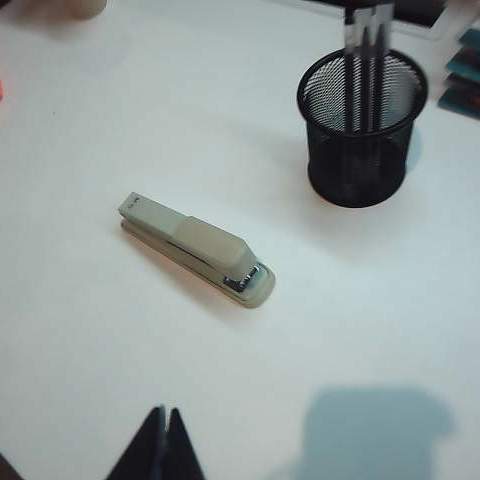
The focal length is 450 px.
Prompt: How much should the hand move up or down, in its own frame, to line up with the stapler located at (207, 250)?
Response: 4.2 inches down.

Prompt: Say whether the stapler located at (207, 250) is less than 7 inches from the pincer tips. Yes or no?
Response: No.

